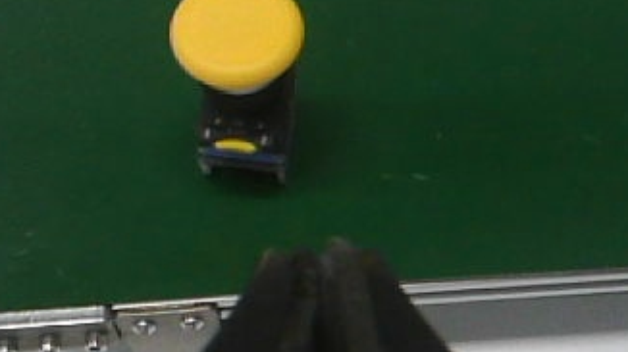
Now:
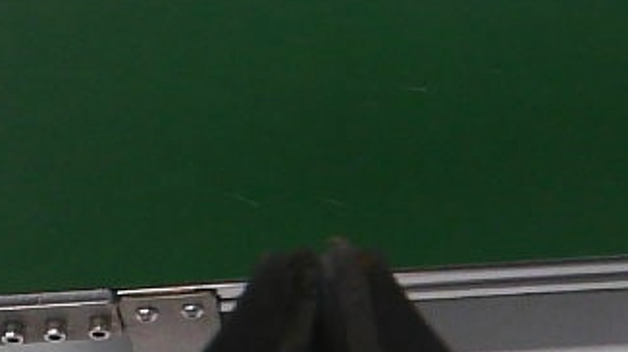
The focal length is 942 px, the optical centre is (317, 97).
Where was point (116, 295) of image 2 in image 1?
[112, 310]
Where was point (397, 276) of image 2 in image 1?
[404, 287]
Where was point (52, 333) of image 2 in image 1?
[47, 348]
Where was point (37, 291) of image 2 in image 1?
[29, 308]
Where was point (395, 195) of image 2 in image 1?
[402, 197]
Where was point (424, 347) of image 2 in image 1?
on the gripper
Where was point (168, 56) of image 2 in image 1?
[159, 38]
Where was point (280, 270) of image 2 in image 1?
on the gripper
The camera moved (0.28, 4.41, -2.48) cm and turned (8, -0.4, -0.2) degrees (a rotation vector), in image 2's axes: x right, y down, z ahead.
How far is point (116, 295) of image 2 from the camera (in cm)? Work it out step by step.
Match in image 1: (112, 310)
Lens distortion: small
Without the rotation = (112, 310) rotated by (-8, 0.4, 0.2) degrees = (109, 453)
Shift in y = 453 − 295 = 158 px
Pixels from centre = 453 − 97 = 356 px
Depth = (focal length × move down − pixels from centre × move ahead) ÷ shift = (942 × 4.41 − 356 × (-2.48)) ÷ 158 = (4154.22 − (-882.88)) ÷ 158 = 5037.1 ÷ 158 = 31.9 cm
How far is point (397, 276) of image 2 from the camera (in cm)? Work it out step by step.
Match in image 1: (404, 287)
Lens distortion: small
Without the rotation = (404, 287) rotated by (-8, 0.4, 0.2) degrees = (413, 429)
Shift in y = 429 − 276 = 153 px
Pixels from centre = 429 − 97 = 332 px
Depth = (focal length × move down − pixels from centre × move ahead) ÷ shift = (942 × 4.41 − 332 × (-2.48)) ÷ 153 = (4154.22 − (-823.36)) ÷ 153 = 4977.58 ÷ 153 = 32.5 cm
